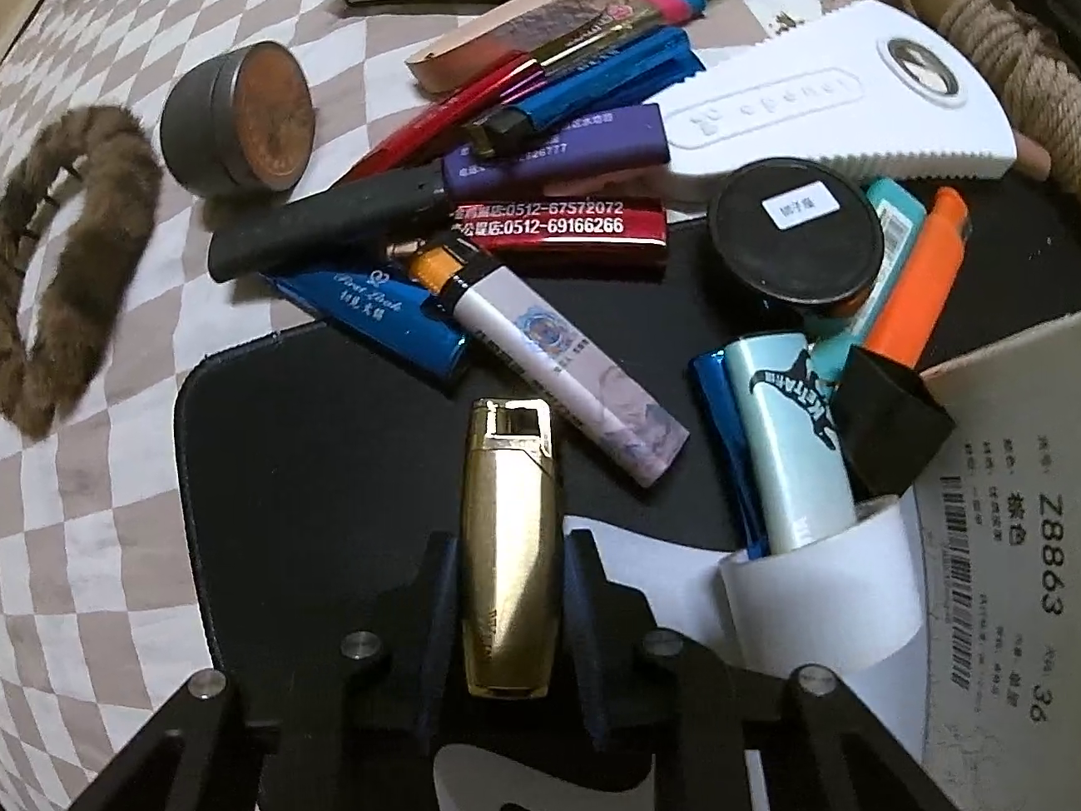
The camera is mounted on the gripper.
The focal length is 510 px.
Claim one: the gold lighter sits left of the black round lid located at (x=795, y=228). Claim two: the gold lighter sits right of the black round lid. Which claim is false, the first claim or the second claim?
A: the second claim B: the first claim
A
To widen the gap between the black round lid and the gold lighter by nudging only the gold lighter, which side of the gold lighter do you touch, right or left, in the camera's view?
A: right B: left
A
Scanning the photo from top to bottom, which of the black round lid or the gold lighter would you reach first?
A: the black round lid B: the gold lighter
A
